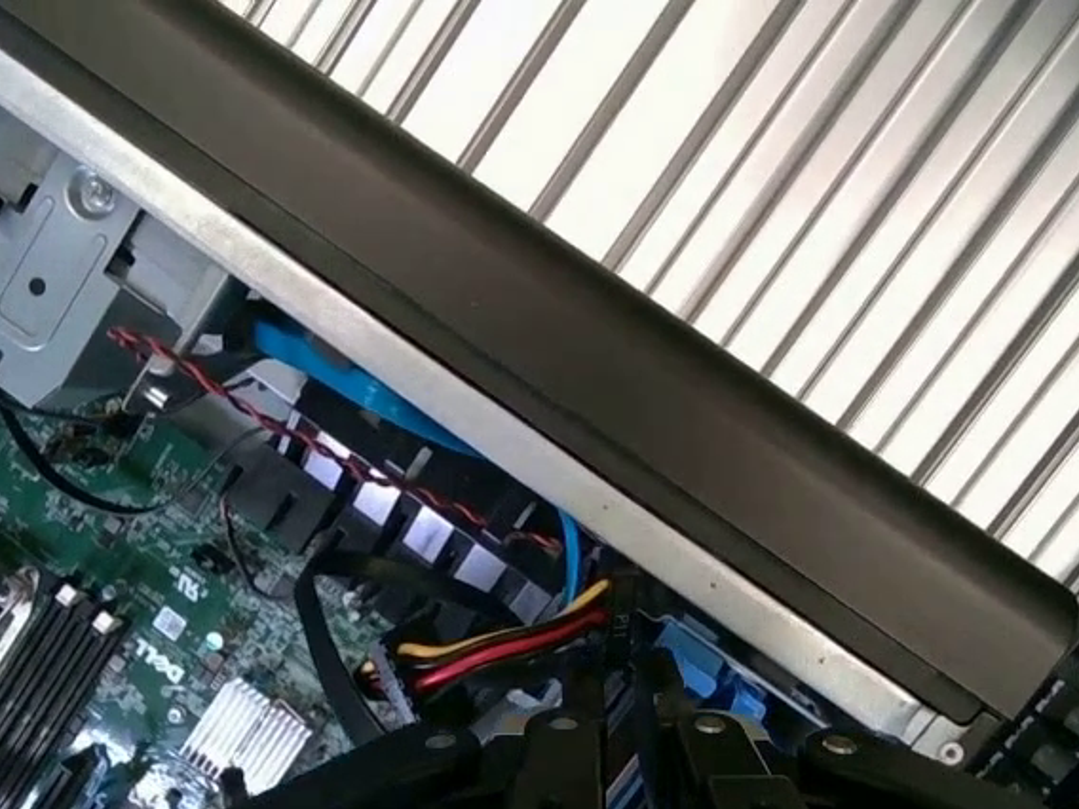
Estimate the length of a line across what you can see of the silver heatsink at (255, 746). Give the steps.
Physical size: about 4.4 cm
Endpoints: (206, 714), (288, 768)
Apparent size = sqrt((288 - 206)^2 + (768 - 714)^2) = 98 px
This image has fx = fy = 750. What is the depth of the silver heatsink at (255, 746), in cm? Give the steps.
Depth = focal length * physical size / apparent size = 750 * 4.4 / 98 = 33.7 cm
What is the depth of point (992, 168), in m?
0.311
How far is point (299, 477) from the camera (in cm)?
24.7
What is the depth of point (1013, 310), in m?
0.313
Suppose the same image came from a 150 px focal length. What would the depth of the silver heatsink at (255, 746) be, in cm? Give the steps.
Depth = focal length * physical size / apparent size = 150 * 4.4 / 98 = 6.7 cm
